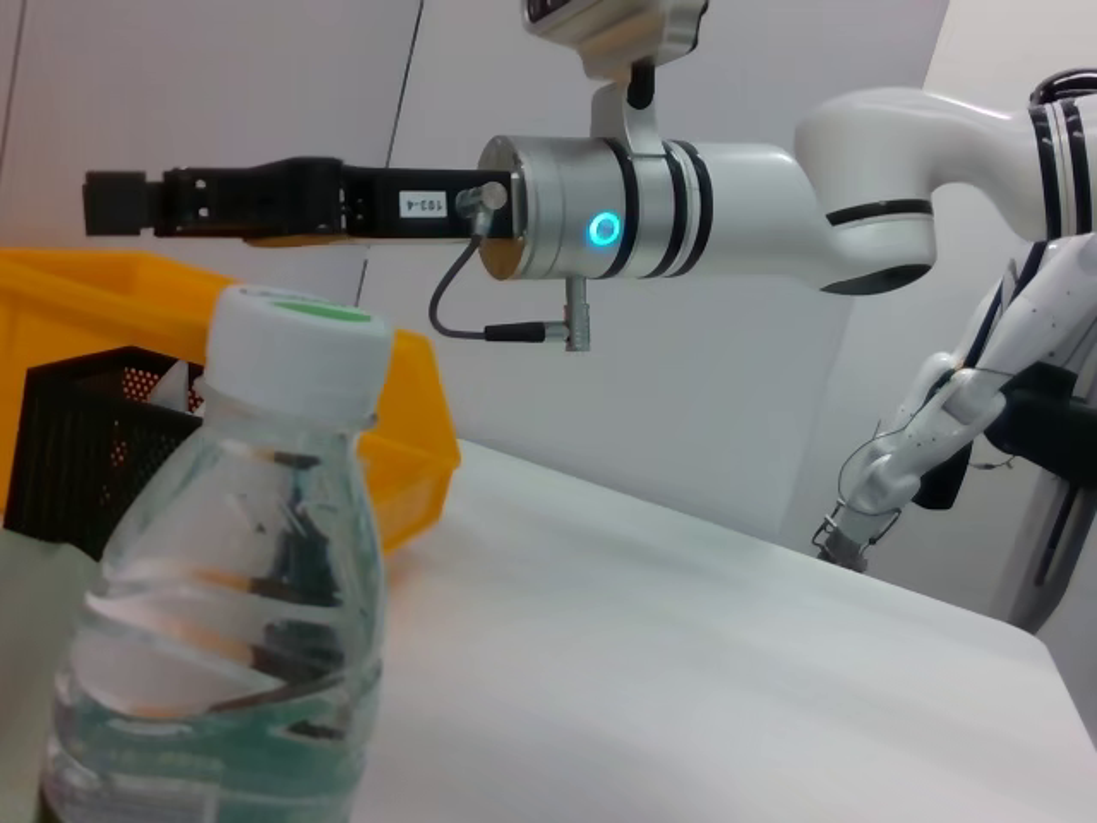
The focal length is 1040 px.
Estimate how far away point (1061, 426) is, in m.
1.88
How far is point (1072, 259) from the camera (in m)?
1.75
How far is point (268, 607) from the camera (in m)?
0.18
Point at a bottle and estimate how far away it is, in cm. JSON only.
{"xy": [215, 698], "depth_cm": 17.4}
